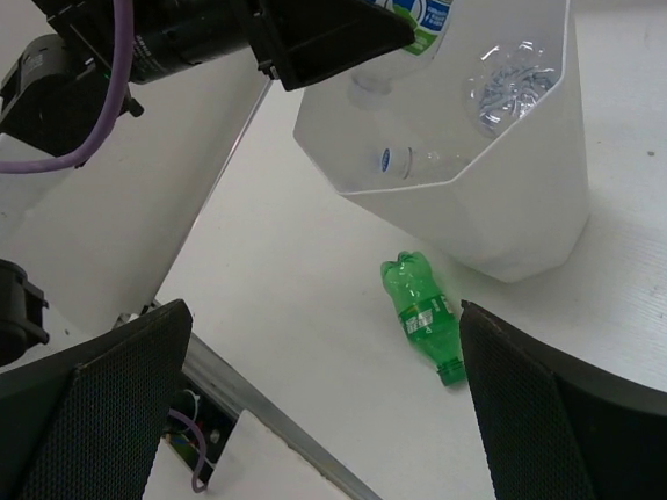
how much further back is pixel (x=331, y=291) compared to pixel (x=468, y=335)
20.9 inches
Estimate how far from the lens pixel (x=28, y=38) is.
28.0 inches
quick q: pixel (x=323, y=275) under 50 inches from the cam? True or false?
True
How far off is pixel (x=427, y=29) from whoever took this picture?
10.8 inches
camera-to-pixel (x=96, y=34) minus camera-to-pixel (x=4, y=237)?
-3.1 inches
